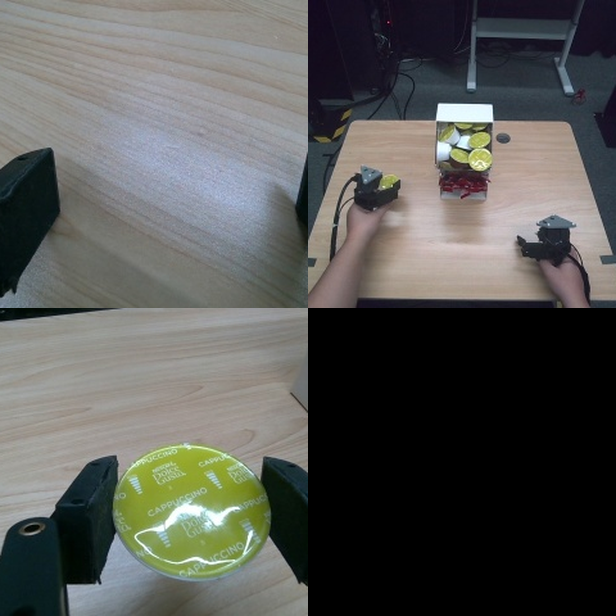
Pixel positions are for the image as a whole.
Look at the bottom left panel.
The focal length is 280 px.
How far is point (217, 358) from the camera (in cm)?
27.5
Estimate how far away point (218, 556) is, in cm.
8.0
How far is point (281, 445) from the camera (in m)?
0.20
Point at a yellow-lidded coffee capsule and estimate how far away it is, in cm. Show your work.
Pixel: (192, 511)
Endpoints: (115, 503), (270, 522)
Span in the image = √((270 − 115)² + (522 − 503)²) = 156 px
Actual span ≈ 5.0 cm
Depth = focal length × actual span / span in the image = 280 × 5.0 / 156 = 9.0 cm
